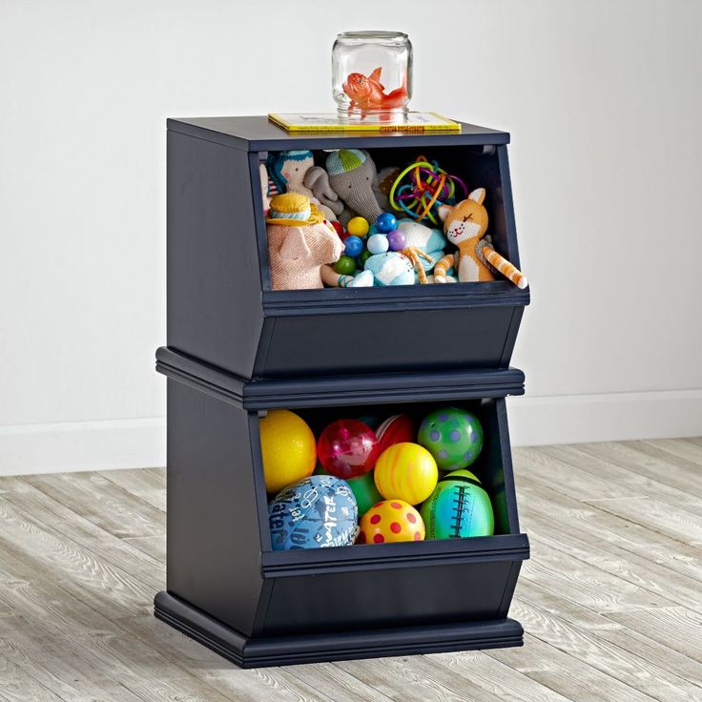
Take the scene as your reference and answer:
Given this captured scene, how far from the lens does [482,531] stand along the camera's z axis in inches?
173

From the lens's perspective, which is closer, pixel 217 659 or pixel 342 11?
pixel 217 659

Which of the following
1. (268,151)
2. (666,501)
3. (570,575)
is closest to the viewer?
(268,151)

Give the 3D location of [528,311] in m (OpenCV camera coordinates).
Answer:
(0.51, -0.11, 7.21)

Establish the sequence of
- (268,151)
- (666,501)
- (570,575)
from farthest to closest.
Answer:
(666,501), (570,575), (268,151)

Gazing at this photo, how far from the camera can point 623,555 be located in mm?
5501

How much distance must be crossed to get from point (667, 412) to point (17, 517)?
2.34 metres

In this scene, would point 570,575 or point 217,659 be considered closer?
point 217,659

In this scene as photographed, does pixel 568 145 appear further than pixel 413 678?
Yes

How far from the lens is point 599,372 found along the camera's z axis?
24.3 feet

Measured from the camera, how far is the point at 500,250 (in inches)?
171

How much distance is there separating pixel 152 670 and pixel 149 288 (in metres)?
2.53

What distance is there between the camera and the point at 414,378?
427 cm

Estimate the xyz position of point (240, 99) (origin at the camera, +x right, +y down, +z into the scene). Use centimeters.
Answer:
(-29, -67, 672)

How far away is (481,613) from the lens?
4514 millimetres

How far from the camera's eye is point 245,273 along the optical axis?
161 inches

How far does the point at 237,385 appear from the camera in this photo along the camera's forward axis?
4.16 m

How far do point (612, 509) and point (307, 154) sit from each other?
205 centimetres

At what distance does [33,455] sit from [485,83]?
1614 millimetres

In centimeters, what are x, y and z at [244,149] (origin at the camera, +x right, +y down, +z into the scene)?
(-17, -32, 403)

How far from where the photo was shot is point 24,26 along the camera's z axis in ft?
20.9

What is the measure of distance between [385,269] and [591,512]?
77.3 inches

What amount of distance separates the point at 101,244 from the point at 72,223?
0.33 feet
